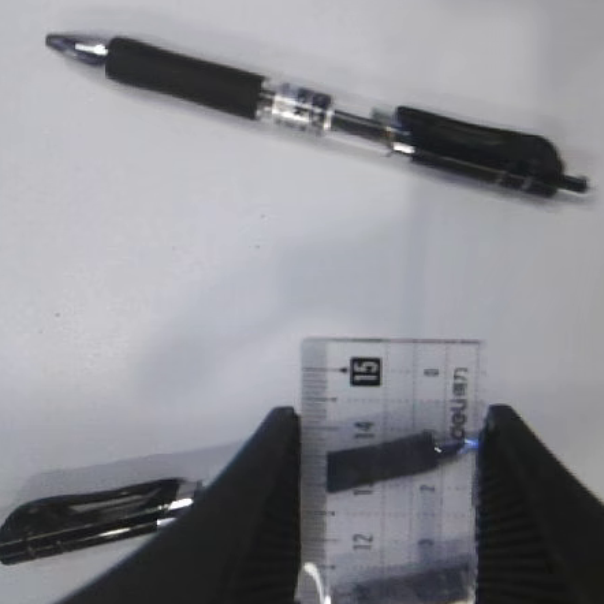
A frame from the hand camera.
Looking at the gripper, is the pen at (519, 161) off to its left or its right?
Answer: right
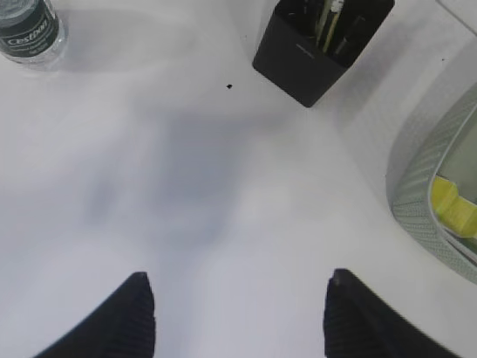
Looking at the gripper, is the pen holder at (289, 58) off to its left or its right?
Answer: right
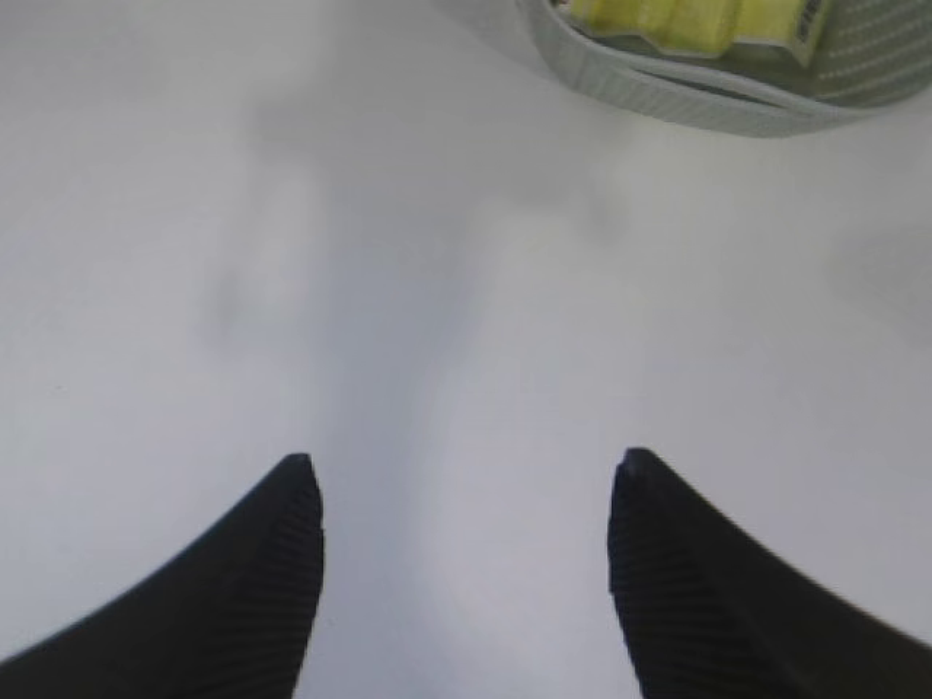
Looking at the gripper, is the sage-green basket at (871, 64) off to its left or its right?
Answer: right
